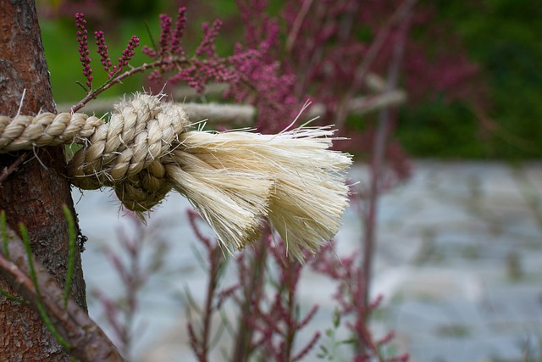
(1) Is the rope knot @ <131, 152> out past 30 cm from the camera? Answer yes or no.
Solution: yes
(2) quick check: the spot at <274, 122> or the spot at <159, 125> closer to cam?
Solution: the spot at <159, 125>
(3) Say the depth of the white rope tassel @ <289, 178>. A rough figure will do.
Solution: 54 cm
